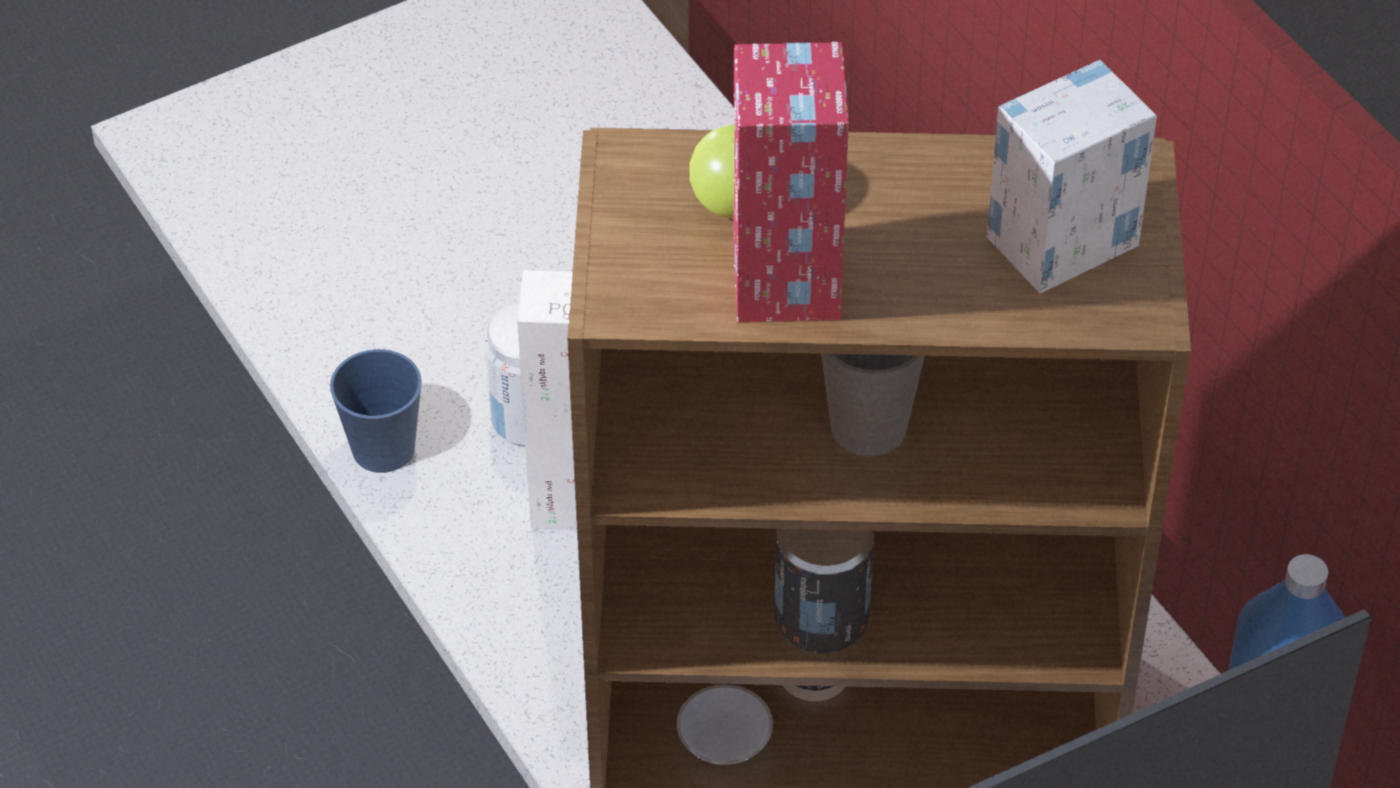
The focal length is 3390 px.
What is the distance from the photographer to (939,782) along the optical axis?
279.1cm

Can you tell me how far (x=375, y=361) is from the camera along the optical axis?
118.21 inches

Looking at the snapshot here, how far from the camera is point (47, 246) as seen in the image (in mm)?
4086

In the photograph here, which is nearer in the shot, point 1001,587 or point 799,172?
point 799,172

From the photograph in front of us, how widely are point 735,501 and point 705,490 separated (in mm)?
24

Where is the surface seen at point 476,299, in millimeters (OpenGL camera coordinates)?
(-208, 88, -3156)

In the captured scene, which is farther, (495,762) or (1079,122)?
(495,762)

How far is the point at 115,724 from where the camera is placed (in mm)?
3630

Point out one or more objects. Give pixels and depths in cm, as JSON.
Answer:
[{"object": "can", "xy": [823, 587], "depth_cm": 256.6}, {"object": "cup", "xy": [378, 407], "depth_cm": 303.8}]

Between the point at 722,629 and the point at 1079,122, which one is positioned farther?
the point at 722,629

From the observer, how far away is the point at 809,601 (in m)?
2.582

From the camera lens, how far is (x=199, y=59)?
4.297 meters

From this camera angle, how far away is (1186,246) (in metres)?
2.907

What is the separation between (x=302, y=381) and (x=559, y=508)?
0.297 meters

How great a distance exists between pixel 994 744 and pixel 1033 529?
393 mm

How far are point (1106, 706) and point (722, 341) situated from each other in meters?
0.596

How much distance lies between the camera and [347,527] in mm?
3804

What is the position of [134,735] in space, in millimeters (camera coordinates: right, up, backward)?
(-604, -365, -3621)
